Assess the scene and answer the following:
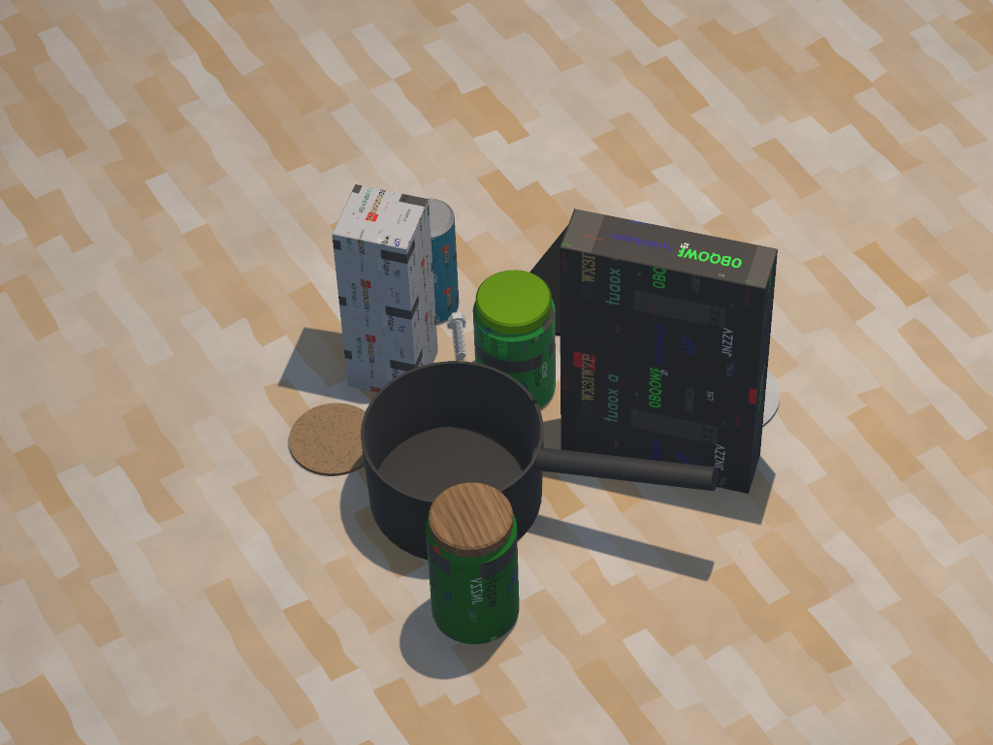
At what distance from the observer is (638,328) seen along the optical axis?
7.753ft

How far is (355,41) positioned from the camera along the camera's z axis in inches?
114.90

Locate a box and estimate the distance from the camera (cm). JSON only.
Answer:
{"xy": [385, 285], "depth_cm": 246.1}

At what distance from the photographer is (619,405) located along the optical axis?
245.5cm

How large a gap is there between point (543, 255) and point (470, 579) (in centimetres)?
49.2

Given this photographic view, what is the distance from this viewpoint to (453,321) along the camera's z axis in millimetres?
2633

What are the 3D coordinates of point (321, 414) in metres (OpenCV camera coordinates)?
(-0.171, 0.041, 2.569)

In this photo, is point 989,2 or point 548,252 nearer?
point 548,252

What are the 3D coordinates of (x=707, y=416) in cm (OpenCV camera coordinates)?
(19.5, 4.1, 242.9)

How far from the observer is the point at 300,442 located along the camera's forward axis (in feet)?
8.36

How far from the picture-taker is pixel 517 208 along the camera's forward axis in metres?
2.75

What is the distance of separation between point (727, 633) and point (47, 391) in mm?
721

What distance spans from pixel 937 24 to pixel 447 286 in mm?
686

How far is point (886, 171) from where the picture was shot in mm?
2769

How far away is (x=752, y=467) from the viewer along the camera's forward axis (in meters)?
2.48

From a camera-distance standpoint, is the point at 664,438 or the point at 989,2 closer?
the point at 664,438

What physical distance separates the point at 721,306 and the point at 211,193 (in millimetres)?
693

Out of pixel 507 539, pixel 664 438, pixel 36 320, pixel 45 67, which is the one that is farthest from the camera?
pixel 45 67
